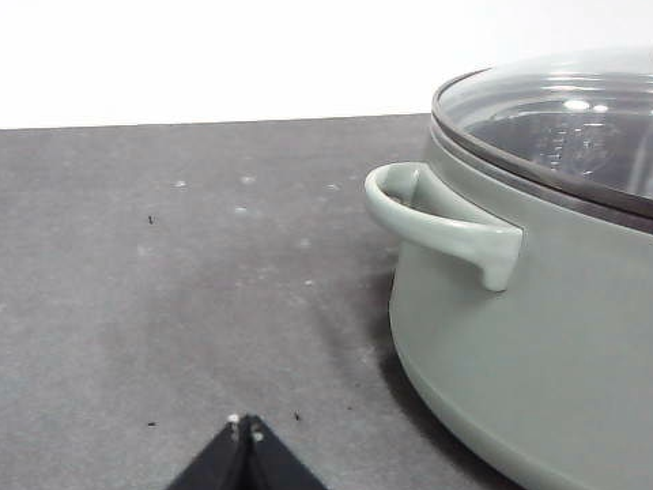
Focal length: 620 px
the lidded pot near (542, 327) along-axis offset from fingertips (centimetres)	8.4
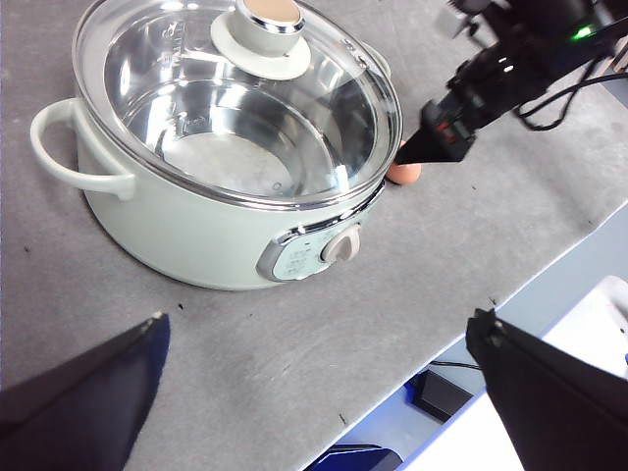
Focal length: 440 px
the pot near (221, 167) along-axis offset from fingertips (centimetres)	31.7
